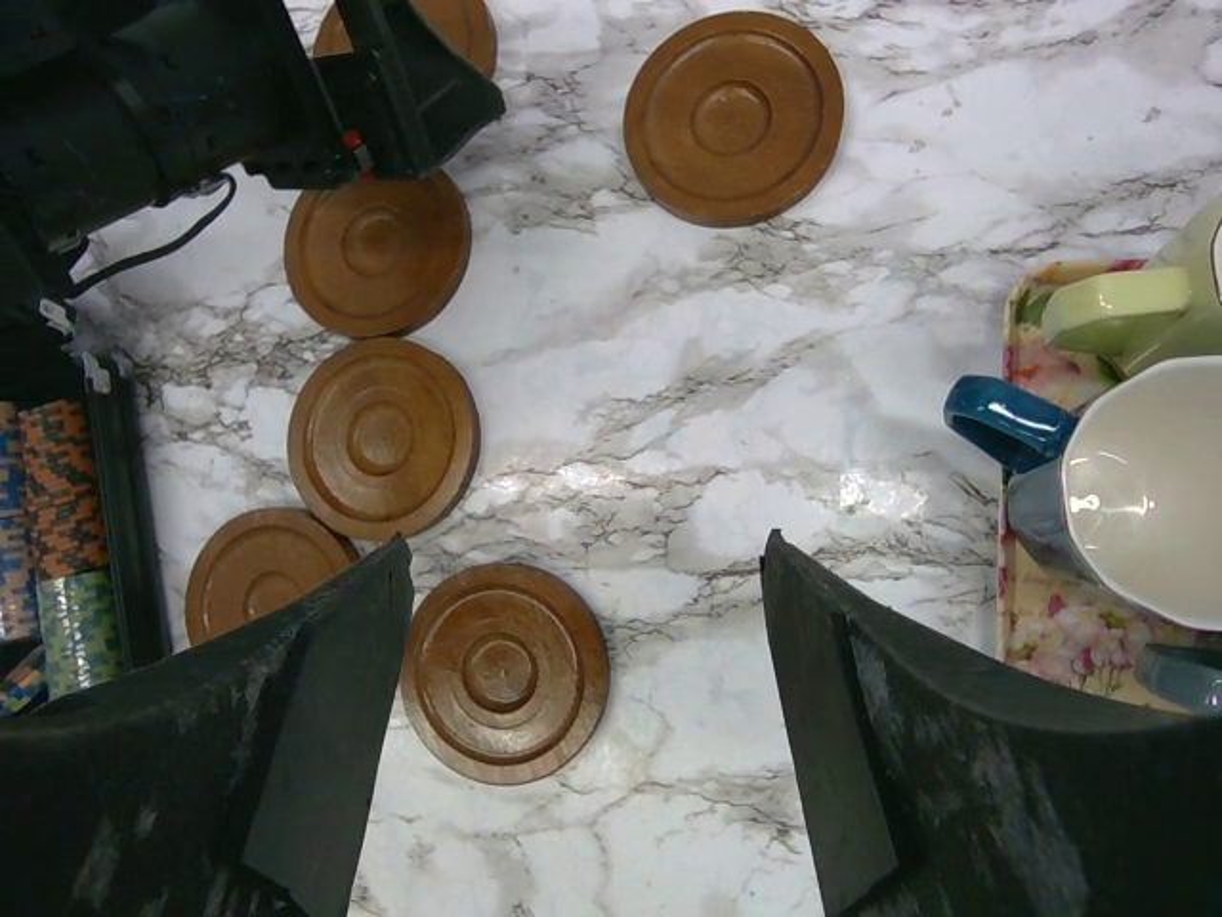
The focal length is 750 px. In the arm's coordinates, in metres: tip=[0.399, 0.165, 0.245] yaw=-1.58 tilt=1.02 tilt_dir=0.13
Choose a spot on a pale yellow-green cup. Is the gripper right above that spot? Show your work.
Pale yellow-green cup: at (1156, 314)
Where the gripper would land: (704, 562)
Error right in the image ≈ 0.162 m
Error up in the image ≈ 0.078 m
Image right, in the arm's axes = (cos(yaw), sin(yaw)) = (cos(-1.58), sin(-1.58)) = (-0.009, -1.000)
Image up, in the arm's axes = (-sin(yaw), cos(yaw)) = (1.000, -0.009)
Move = error right × image right + error up × image up = 0.162 × (-0.009, -1.000) + 0.078 × (1.000, -0.009) = (0.077, -0.163) m
Goal = tip + move = (0.399, 0.165) + (0.077, -0.163) = (0.476, 0.002) m
Length of the move = √(0.077² + (-0.163)²) = 0.180 m
Lined up (within 0.02 m)? 0.180 ≥ 0.02, so no
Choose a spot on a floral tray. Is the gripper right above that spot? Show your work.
Floral tray: at (1066, 631)
Where the gripper would land: (704, 562)
Error right in the image ≈ 0.160 m
Error up in the image ≈ -0.033 m
Image right, in the arm's axes = (cos(yaw), sin(yaw)) = (cos(-1.58), sin(-1.58)) = (-0.009, -1.000)
Image up, in the arm's axes = (-sin(yaw), cos(yaw)) = (1.000, -0.009)
Move = error right × image right + error up × image up = 0.160 × (-0.009, -1.000) + (-0.033) × (1.000, -0.009) = (-0.034, -0.160) m
Goal = tip + move = (0.399, 0.165) + (-0.034, -0.160) = (0.365, 0.005) m
Length of the move = √((-0.034)² + (-0.160)²) = 0.164 m
Lined up (within 0.02 m)? 0.164 ≥ 0.02, so no
